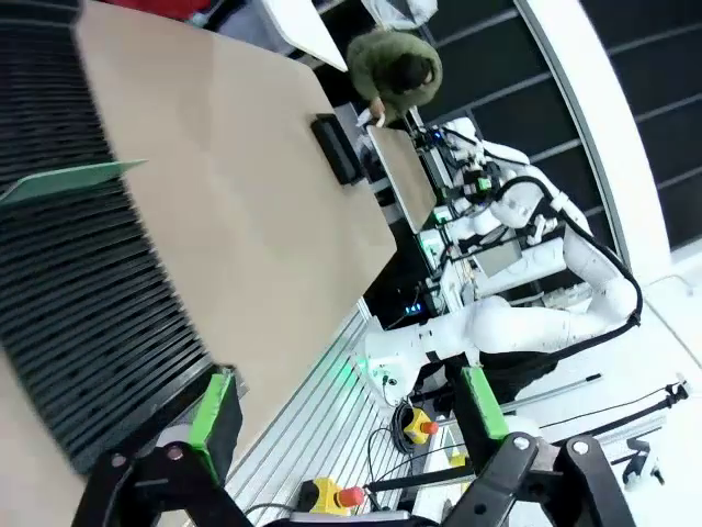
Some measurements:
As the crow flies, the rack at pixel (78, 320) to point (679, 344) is 433.7 cm.
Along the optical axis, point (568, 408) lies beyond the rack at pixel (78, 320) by 283.0 cm.
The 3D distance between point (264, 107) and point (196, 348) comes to 51.9 cm.
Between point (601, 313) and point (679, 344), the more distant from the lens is point (679, 344).
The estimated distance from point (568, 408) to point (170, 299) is 368.9 cm.
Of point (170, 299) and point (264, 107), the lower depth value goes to point (170, 299).
